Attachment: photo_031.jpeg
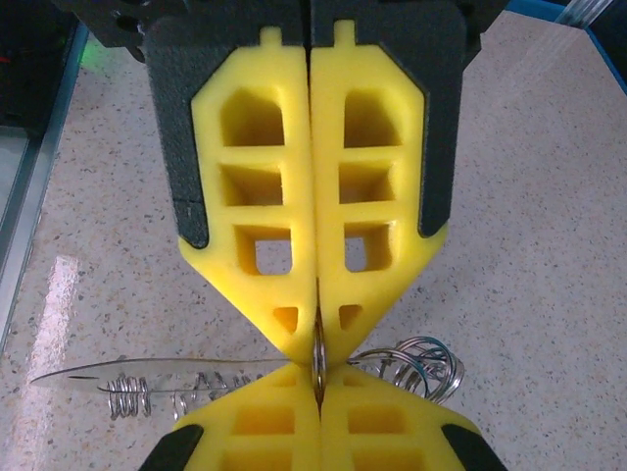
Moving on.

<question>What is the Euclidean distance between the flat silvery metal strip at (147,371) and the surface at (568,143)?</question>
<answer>515 millimeters</answer>
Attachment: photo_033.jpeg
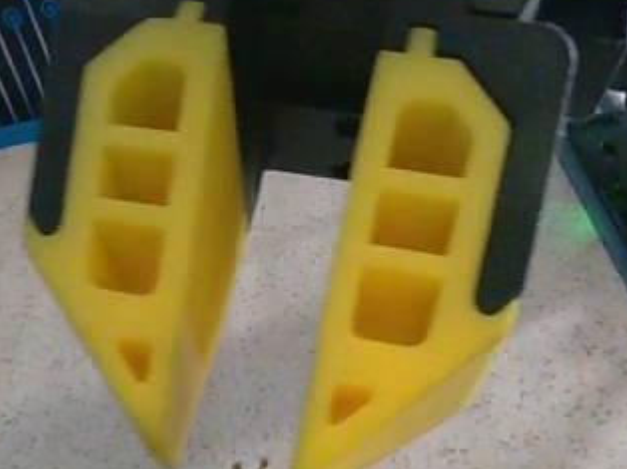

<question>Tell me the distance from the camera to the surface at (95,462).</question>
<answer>364 millimeters</answer>
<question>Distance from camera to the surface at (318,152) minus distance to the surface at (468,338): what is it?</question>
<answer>61 millimeters</answer>
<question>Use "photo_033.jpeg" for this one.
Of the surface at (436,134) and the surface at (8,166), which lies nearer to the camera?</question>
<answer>The surface at (436,134)</answer>
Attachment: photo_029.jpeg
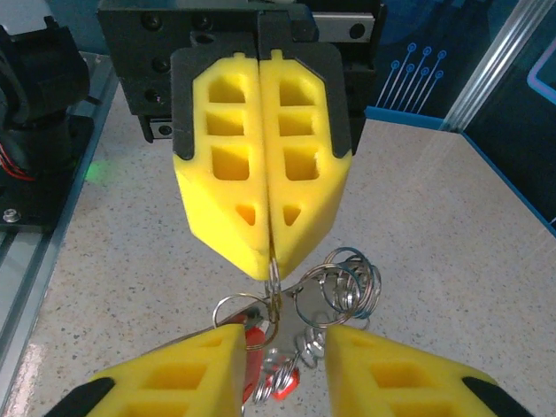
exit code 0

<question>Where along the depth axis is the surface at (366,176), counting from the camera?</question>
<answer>550 millimeters</answer>
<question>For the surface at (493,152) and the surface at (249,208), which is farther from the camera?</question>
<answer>The surface at (493,152)</answer>
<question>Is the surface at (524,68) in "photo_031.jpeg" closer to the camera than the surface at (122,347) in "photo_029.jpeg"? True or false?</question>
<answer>False</answer>
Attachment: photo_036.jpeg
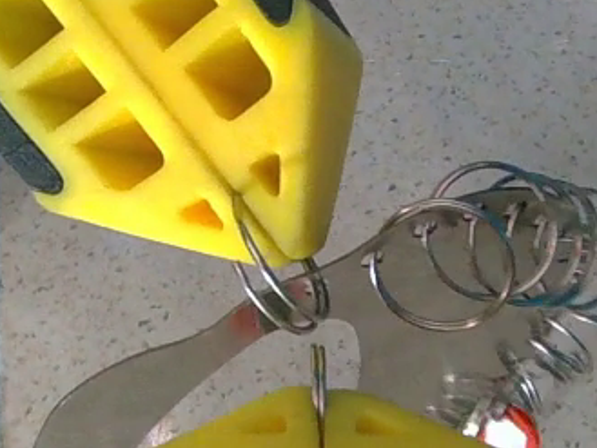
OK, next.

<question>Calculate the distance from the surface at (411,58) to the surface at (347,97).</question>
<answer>258 millimeters</answer>
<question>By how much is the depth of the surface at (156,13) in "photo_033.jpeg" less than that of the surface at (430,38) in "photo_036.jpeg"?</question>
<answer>247 millimeters</answer>
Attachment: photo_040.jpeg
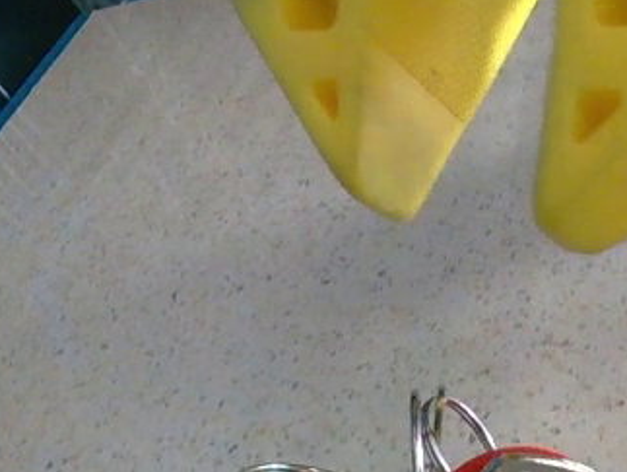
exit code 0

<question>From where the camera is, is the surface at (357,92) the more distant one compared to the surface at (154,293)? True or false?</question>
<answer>False</answer>
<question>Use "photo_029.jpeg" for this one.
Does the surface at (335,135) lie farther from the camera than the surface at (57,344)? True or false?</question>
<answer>False</answer>
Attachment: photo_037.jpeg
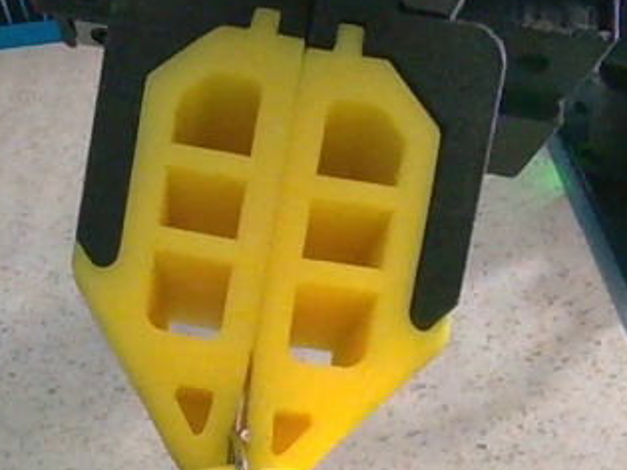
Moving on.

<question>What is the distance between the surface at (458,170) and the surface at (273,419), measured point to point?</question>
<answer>40 millimeters</answer>
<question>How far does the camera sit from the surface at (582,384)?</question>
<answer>372 millimeters</answer>
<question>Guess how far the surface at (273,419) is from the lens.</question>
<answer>101 millimeters</answer>
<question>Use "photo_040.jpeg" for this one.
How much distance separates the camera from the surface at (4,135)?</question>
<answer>696 millimeters</answer>
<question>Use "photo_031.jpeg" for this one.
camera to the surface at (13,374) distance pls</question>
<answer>213 millimeters</answer>
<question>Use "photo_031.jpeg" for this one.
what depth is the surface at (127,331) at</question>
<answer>239 millimeters</answer>
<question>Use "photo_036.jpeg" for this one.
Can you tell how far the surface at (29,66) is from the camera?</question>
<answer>101 millimeters</answer>
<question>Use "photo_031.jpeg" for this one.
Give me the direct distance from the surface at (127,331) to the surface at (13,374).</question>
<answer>61 millimeters</answer>
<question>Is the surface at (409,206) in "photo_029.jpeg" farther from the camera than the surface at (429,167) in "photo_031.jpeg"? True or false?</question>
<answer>True</answer>
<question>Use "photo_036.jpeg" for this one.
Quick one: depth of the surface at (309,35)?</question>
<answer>96 millimeters</answer>
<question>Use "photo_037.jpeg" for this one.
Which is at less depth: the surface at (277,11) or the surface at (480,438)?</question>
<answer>The surface at (277,11)</answer>
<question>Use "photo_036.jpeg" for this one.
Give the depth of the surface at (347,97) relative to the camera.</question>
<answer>113 millimeters</answer>
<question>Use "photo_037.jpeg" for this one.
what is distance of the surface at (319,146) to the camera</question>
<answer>100 millimeters</answer>
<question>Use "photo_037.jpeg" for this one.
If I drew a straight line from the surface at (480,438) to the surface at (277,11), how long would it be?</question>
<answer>289 millimeters</answer>
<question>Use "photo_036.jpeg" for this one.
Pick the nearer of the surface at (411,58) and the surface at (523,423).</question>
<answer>The surface at (523,423)</answer>
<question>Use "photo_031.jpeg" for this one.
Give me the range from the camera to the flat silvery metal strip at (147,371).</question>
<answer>232 millimeters</answer>
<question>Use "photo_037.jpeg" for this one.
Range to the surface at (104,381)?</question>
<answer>394 millimeters</answer>
